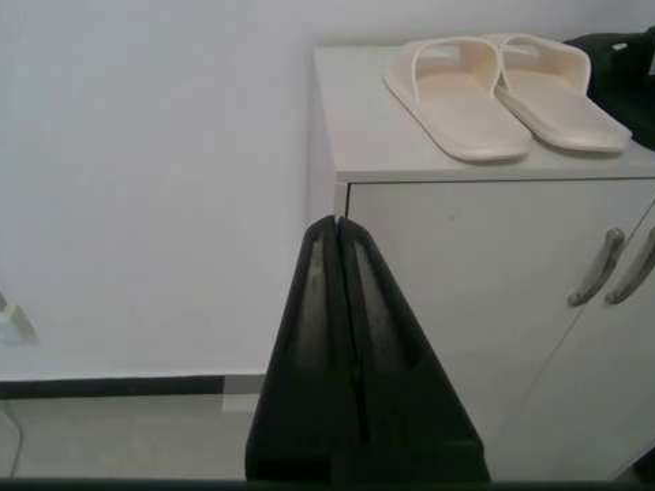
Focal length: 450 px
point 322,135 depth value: 33 centimeters
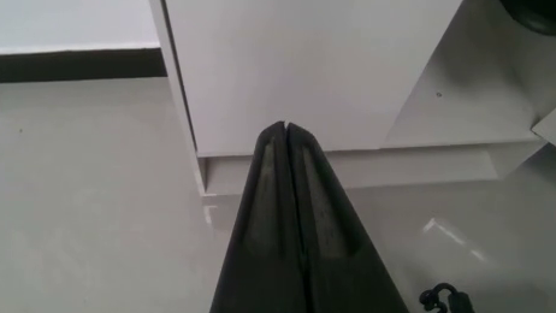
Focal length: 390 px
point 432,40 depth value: 30 centimeters
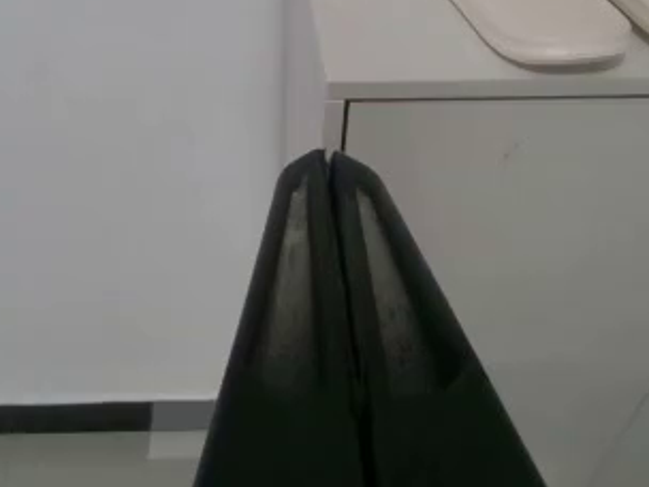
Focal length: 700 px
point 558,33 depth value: 27 centimeters
